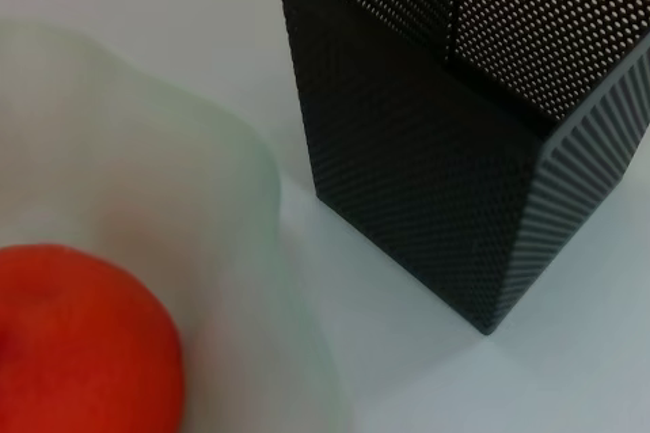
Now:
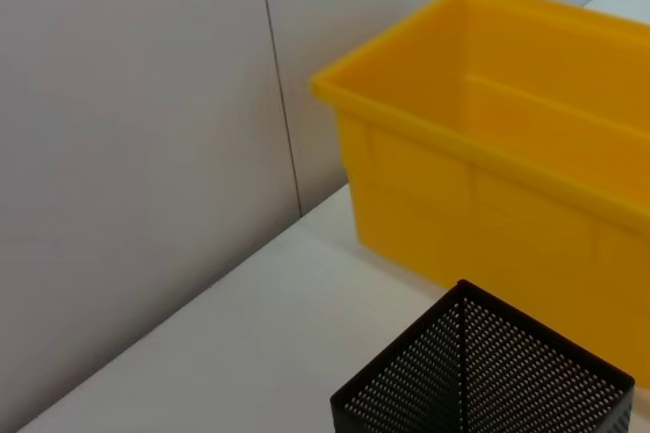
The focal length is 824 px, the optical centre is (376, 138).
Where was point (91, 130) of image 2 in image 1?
out of view
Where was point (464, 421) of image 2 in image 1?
[455, 17]
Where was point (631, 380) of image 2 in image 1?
out of view
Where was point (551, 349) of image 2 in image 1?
out of view
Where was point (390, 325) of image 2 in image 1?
out of view
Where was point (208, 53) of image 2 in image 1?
out of view
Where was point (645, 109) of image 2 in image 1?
out of view
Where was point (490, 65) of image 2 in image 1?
out of view
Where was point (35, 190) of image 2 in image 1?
out of view
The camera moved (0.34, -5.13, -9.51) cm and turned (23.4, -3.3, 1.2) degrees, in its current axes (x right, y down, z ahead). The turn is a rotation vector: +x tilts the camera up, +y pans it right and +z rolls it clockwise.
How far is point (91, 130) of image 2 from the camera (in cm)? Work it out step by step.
Same point in image 1: out of view, so can't triangulate
Estimated depth ≈ 39.4 cm
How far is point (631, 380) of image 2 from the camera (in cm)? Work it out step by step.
Same point in image 1: out of view, so can't triangulate
Estimated depth ≈ 26.8 cm
